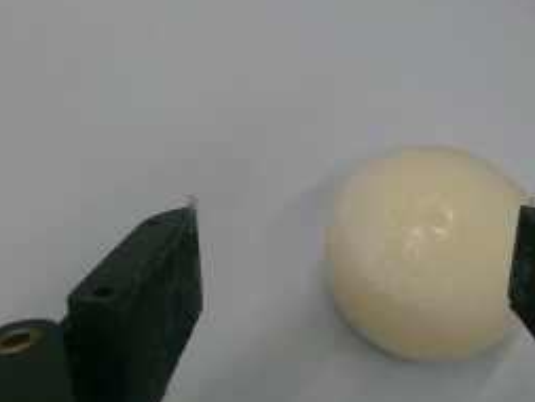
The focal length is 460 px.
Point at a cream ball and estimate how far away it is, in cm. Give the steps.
Location: (428, 248)
Edge pixels: (414, 358), (436, 147)
Apparent size = √((436 - 414)² + (358 - 147)²) = 212 px
Physical size ≈ 6.5 cm
Distance = focal length × physical size / apparent size = 460 × 6.5 / 212 = 14.1 cm
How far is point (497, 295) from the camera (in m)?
0.12
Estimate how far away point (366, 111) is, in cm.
20.5
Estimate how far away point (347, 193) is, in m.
0.14
